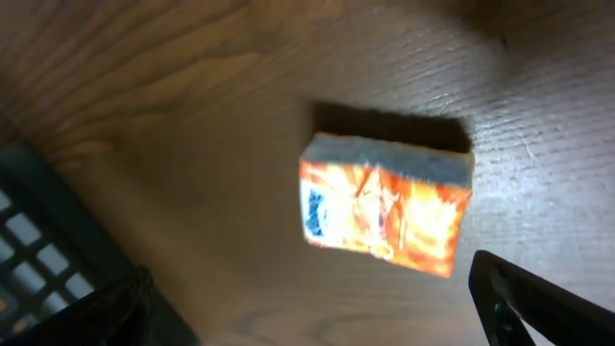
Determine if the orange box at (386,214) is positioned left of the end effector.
No
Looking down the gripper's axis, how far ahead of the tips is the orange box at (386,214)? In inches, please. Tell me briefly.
1.6 inches ahead.
